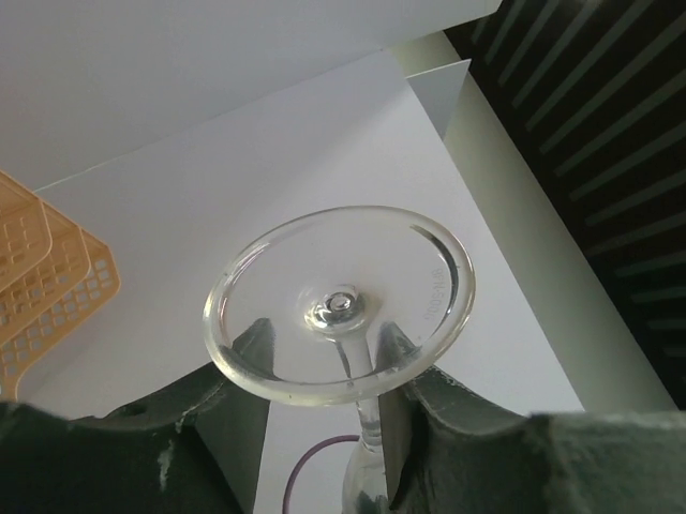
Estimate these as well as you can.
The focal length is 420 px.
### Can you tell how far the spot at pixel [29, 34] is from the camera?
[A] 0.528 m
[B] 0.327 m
A

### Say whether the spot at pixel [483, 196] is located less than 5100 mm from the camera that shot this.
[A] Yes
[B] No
A

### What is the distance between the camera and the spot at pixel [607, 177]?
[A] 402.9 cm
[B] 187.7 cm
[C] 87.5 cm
B

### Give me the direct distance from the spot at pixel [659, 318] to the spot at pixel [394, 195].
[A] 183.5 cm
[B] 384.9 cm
A

